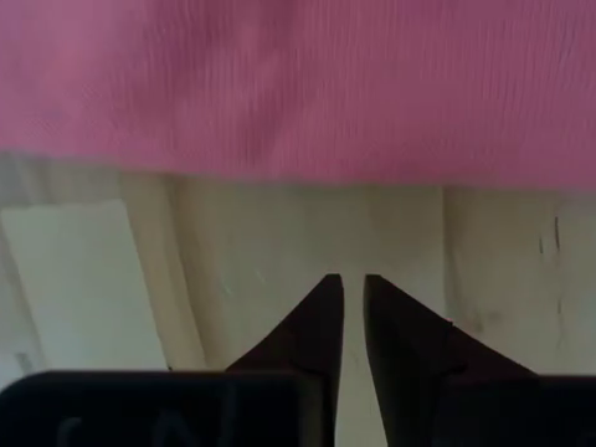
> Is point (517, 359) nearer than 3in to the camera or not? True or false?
false
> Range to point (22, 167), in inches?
4.9in
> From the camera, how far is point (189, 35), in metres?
0.104m
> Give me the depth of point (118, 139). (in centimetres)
11.7cm
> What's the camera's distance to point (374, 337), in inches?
3.5in
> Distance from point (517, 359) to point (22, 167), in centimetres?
16.3cm
